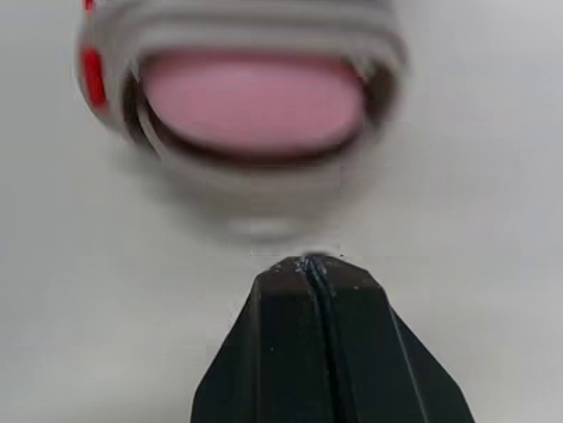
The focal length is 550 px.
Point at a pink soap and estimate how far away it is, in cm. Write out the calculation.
Location: (251, 102)
Endpoints: (148, 102), (362, 107)
Size in the image = √((362 − 148)² + (107 − 102)²) = 214 px
Actual size ≈ 4.8 cm
Distance from the camera = focal length × actual size / size in the image = 550 × 4.8 / 214 = 12.3 cm
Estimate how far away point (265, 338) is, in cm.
6.7
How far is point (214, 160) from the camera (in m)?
0.12
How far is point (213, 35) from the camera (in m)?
0.11
